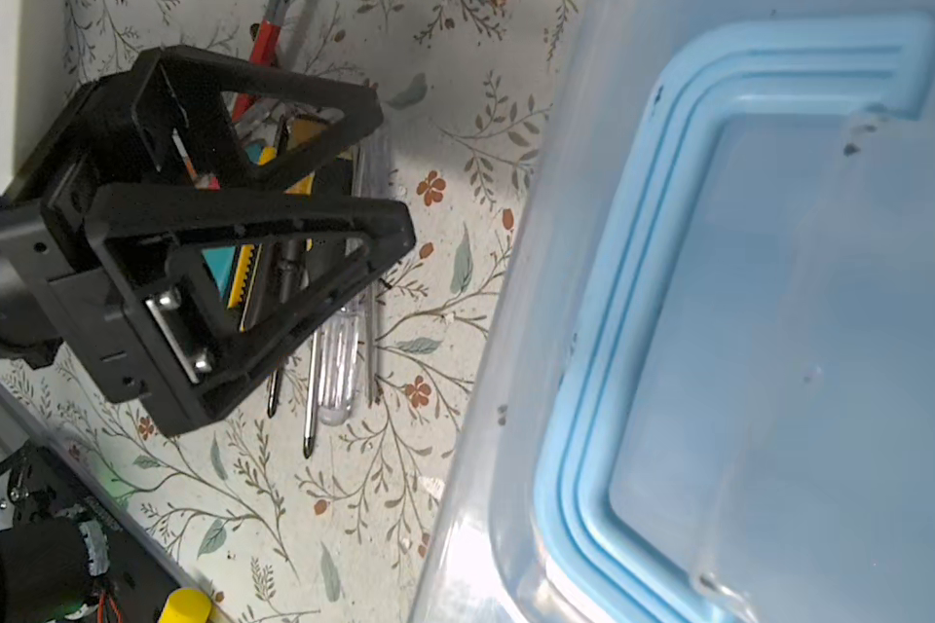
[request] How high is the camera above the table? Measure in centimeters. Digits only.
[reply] 26
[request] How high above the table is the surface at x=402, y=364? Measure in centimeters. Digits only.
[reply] 0
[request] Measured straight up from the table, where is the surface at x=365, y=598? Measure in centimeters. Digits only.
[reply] 0
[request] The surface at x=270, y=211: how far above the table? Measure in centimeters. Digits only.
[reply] 14
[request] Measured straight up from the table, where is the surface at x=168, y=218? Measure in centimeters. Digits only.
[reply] 16
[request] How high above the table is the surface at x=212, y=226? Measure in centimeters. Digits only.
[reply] 16
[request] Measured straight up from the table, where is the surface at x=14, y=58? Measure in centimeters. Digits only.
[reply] 18
